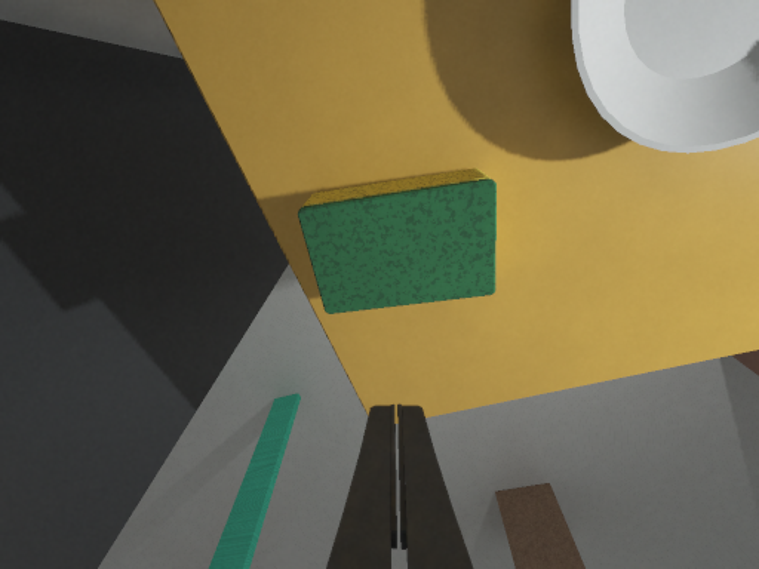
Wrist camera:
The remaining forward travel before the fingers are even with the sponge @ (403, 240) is 9.8 cm.
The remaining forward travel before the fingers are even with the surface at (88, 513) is 9.2 cm.
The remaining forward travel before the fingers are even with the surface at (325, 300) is 9.9 cm.
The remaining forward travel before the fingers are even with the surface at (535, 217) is 13.5 cm.
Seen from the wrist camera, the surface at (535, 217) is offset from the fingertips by 8.9 cm right.
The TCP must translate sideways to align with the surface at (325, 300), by 4.0 cm left.
